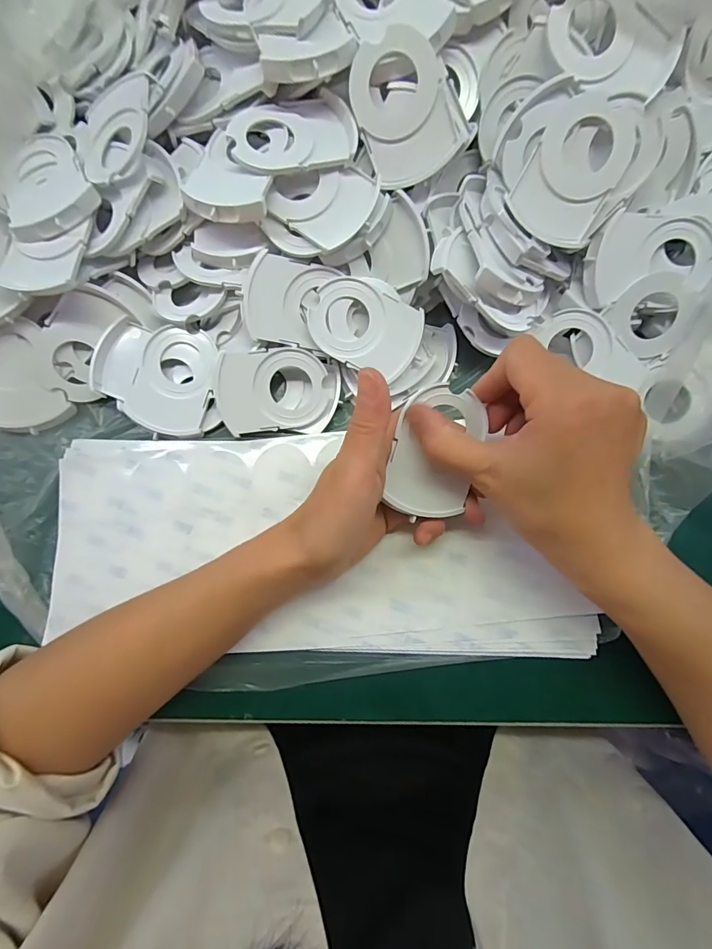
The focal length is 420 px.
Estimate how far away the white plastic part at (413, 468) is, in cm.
24.2
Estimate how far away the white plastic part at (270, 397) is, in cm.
29.4
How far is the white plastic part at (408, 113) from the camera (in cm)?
26.3
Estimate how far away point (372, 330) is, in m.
0.28
